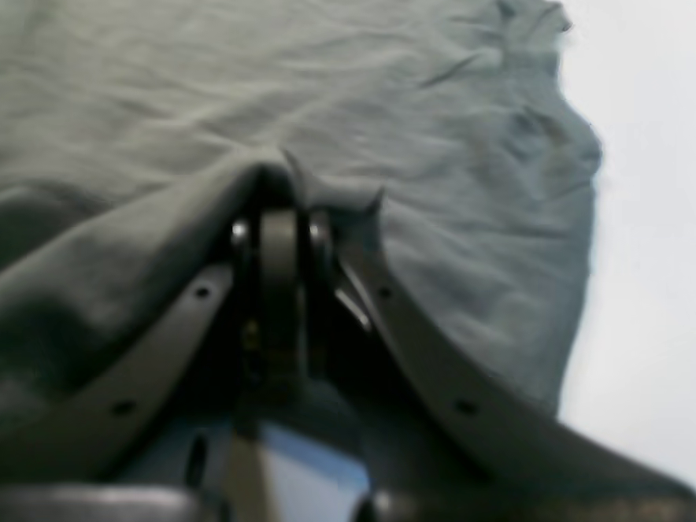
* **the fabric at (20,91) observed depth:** 15 cm
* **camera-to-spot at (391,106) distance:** 20 cm
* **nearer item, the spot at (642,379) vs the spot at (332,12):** the spot at (642,379)
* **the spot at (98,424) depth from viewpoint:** 5 cm
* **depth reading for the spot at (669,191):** 25 cm
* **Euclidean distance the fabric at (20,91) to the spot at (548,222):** 21 cm
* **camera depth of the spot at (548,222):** 18 cm
